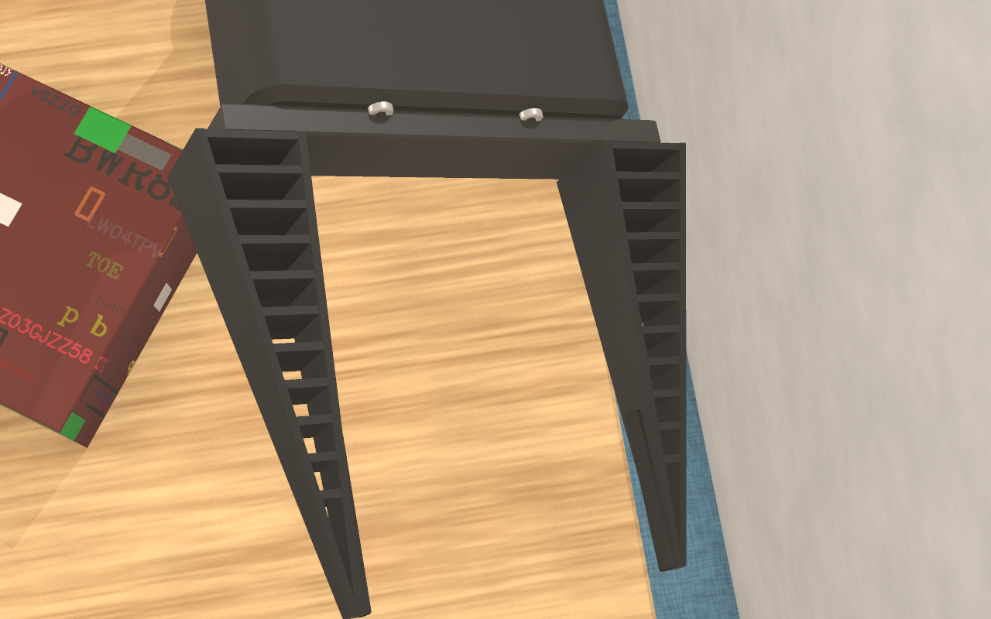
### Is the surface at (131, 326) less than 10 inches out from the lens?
no

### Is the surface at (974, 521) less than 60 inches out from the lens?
yes

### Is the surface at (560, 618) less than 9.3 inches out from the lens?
no

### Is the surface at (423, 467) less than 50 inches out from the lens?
yes

